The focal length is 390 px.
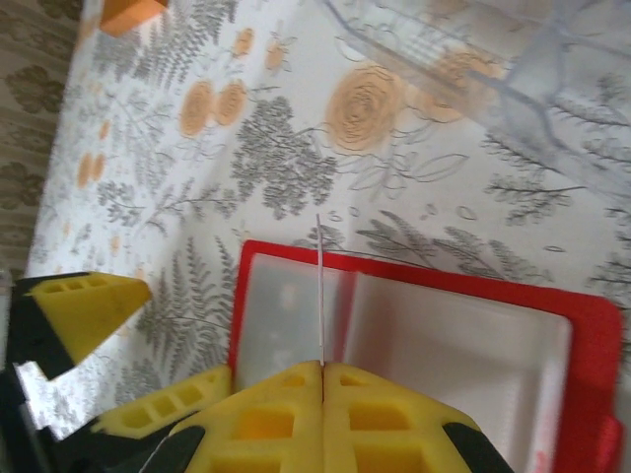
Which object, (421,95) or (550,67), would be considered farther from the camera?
(421,95)

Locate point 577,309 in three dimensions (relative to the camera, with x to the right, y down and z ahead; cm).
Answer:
(7.2, 2.1, 10.6)

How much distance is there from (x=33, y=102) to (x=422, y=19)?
604 millimetres

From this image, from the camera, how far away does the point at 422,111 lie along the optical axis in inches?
5.91

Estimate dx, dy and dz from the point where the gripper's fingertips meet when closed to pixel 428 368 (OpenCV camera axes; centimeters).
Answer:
(3.6, 0.9, 3.8)

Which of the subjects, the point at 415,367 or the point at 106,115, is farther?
the point at 106,115

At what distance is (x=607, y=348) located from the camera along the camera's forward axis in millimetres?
100

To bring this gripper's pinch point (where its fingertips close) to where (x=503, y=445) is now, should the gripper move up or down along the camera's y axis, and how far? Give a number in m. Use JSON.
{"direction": "down", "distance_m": 0.027}

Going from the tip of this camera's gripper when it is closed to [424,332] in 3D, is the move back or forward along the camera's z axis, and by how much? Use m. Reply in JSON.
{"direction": "forward", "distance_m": 0.040}

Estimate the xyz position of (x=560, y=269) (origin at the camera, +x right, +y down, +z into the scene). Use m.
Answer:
(0.071, 0.010, 0.112)

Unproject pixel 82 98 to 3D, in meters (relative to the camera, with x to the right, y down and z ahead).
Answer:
(-0.281, -0.164, 0.453)

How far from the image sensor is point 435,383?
0.423ft

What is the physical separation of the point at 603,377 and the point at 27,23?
0.726 m

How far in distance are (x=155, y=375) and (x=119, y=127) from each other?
0.236m

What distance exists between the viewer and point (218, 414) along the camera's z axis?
68 millimetres

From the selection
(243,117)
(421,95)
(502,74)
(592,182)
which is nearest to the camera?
(592,182)

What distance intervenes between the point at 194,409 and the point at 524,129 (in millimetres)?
165

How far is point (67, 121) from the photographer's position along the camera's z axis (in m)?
0.479

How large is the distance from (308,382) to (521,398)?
7.3 cm

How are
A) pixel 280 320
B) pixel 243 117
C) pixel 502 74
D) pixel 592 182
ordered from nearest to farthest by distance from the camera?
pixel 592 182 < pixel 502 74 < pixel 280 320 < pixel 243 117

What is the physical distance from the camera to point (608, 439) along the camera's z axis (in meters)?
0.097

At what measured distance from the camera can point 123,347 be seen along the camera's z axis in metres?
0.288

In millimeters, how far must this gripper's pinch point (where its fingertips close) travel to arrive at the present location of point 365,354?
56

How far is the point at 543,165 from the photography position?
11.9 centimetres

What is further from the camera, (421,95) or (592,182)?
(421,95)

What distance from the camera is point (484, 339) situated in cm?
12.2

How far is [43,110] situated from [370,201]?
1.976 feet
